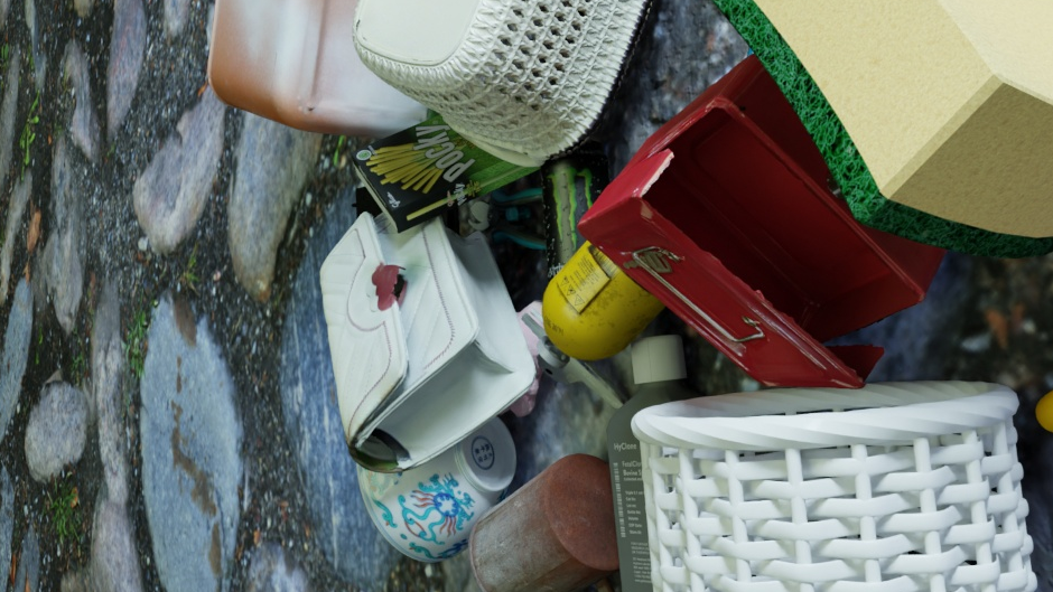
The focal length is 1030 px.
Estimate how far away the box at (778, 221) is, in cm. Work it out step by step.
Edge pixels: (643, 142), (883, 354)
True size ≈ 17.6 cm
Size in pixels = √((883 - 643)² + (354 - 142)²) = 320 px
Distance from the camera = focal length · true size / size in pixels = 1030 · 17.6 / 320 = 56.6 cm
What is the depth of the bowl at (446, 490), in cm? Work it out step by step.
Edge pixels: (365, 509), (517, 458)
True size ≈ 12.8 cm
Size in pixels = √((517 - 365)² + (509 - 458)²) = 160 px
Distance from the camera = focal length · true size / size in pixels = 1030 · 12.8 / 160 = 82.4 cm
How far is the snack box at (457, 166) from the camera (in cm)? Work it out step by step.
Edge pixels: (396, 232), (537, 166)
True size ≈ 12.3 cm
Size in pixels = √((537 - 396)² + (232 - 166)²) = 156 px
Distance from the camera = focal length · true size / size in pixels = 1030 · 12.3 / 156 = 81.2 cm
